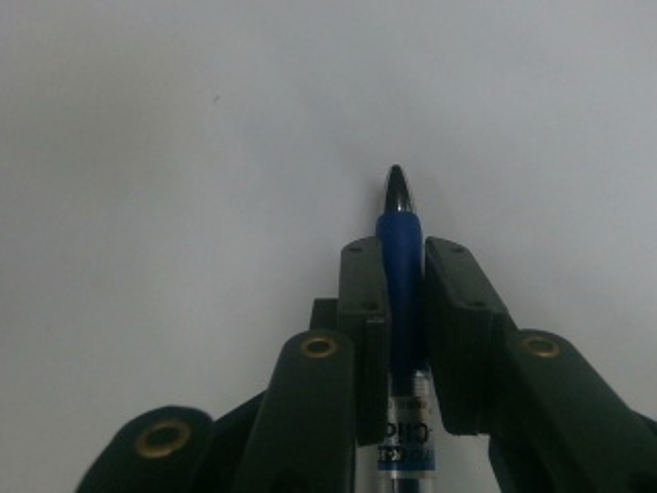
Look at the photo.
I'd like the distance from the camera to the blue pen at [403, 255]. Approx. 9.6 cm.
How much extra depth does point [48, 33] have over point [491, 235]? Approx. 3.9 cm.
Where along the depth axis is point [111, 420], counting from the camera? Approx. 10.2 cm.
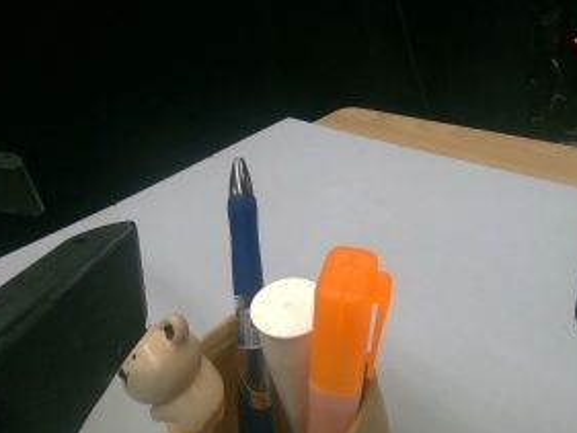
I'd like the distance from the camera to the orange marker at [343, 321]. Approx. 11.7 cm.
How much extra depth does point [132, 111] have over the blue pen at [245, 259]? Approx. 78.3 cm.
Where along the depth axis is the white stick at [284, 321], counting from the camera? Approx. 14.8 cm.
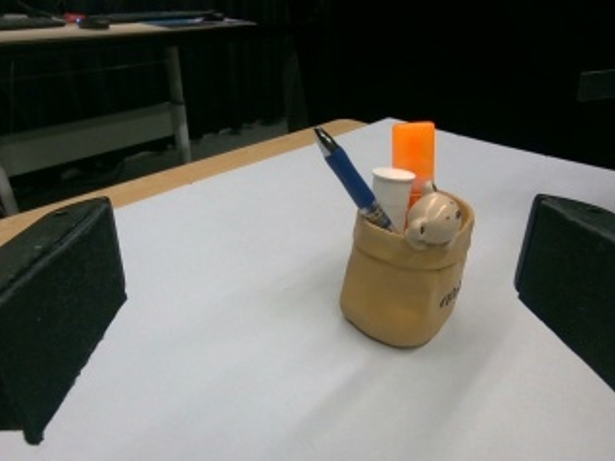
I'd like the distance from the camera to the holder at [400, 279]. Approx. 24.5 cm.
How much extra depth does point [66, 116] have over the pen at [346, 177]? Approx. 161.8 cm.
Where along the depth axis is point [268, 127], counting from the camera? Approx. 277.6 cm.
